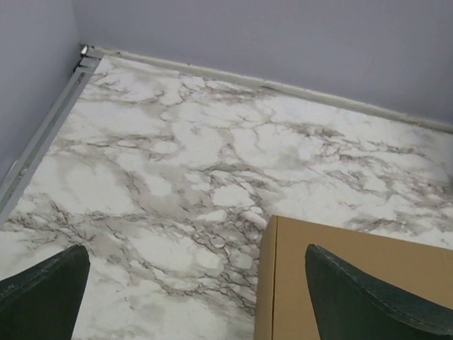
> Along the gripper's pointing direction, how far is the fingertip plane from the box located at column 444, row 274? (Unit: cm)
12 cm.
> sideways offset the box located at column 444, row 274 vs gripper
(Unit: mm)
270 mm to the right.
